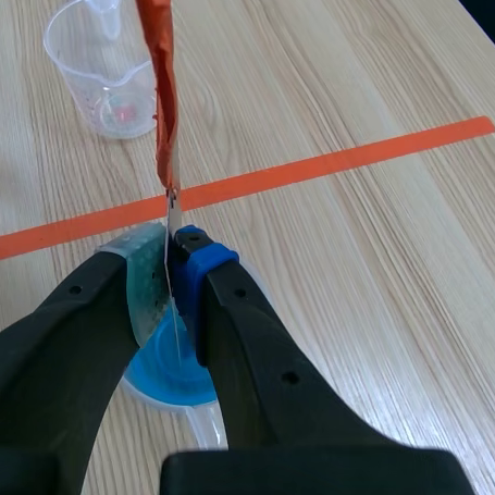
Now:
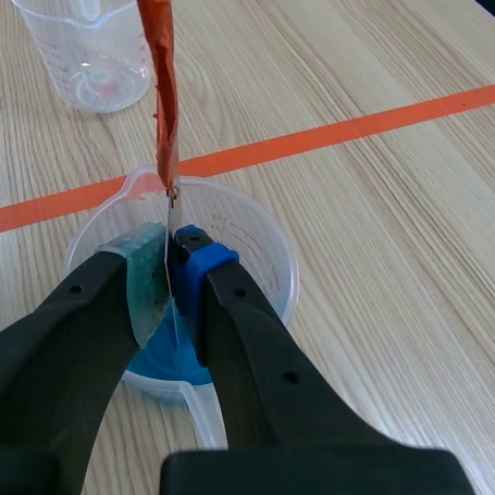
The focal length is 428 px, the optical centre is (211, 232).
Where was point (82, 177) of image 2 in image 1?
[105, 200]
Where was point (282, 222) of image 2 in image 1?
[275, 248]
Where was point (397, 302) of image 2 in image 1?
[365, 324]
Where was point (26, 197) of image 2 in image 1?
[58, 217]
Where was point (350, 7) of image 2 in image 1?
[356, 27]
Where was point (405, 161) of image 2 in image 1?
[387, 193]
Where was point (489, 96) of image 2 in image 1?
[472, 129]
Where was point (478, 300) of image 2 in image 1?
[432, 325]
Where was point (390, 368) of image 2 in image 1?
[352, 378]
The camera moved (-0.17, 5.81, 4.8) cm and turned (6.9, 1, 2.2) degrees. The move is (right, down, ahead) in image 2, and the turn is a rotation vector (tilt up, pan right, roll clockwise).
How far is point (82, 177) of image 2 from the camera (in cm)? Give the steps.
In image 1: (105, 200)
Lens distortion: small
Without the rotation = (105, 200) rotated by (-6.9, -1, -2.2) degrees = (97, 256)
Parallax in y = 256 - 177 = 79 px
Pixels from centre = 256 - 232 = 24 px
Depth = (focal length × move down - pixels from centre × move ahead) / parallax = (428 × 5.81 - 24 × 4.8) / 79 = (2486.68 - 115.2) / 79 = 2371.48 / 79 = 30.0 cm
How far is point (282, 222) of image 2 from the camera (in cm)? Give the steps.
In image 1: (275, 248)
Lens distortion: small
Without the rotation = (275, 248) rotated by (-6.9, -1, -2.2) degrees = (270, 298)
Parallax in y = 298 - 222 = 76 px
Pixels from centre = 298 - 232 = 66 px
Depth = (focal length × move down - pixels from centre × move ahead) / parallax = (428 × 5.81 - 66 × 4.8) / 76 = (2486.68 - 316.8) / 76 = 2169.88 / 76 = 28.6 cm
